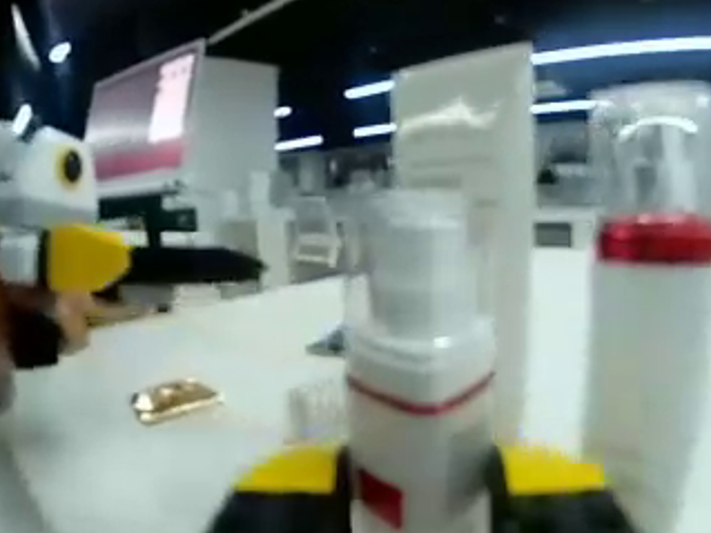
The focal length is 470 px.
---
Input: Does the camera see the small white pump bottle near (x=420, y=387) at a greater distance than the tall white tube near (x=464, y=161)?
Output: No
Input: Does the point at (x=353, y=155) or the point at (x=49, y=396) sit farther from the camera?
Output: The point at (x=353, y=155)
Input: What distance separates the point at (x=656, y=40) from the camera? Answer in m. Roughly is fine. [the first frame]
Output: 3.52 meters
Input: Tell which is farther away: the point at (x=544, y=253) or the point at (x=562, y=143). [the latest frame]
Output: The point at (x=562, y=143)
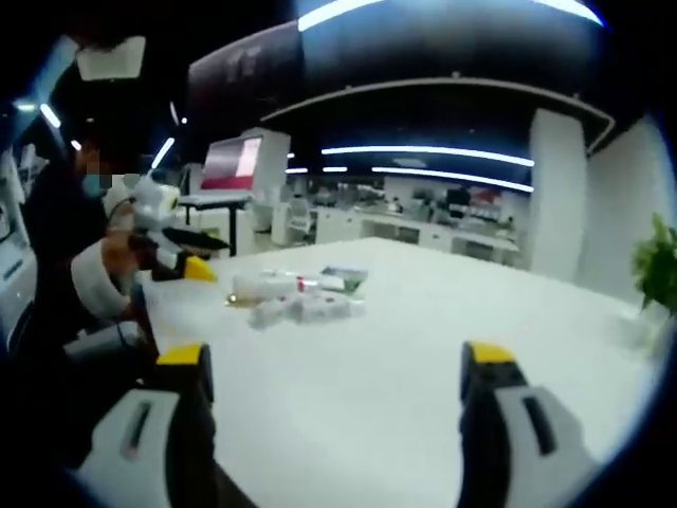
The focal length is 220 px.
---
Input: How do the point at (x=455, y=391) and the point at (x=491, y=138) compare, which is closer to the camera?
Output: The point at (x=455, y=391)
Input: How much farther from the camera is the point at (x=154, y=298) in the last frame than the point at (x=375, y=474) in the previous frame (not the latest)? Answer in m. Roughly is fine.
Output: 0.21 meters
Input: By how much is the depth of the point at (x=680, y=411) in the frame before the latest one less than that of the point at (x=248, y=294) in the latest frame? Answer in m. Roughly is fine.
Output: 0.28 meters
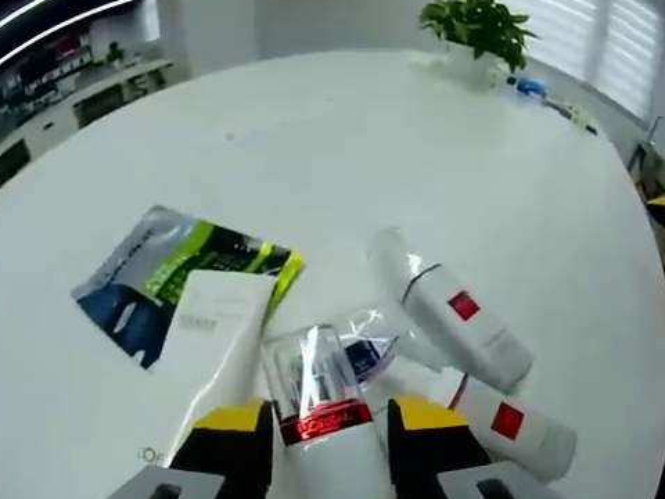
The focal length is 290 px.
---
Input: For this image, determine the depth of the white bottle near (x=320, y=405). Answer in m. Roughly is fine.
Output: 0.10 meters
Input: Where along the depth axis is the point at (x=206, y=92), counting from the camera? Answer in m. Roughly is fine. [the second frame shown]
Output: 0.65 meters
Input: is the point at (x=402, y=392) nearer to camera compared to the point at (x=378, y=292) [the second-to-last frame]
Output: Yes
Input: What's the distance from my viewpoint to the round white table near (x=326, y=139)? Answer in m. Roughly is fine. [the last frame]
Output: 0.35 meters
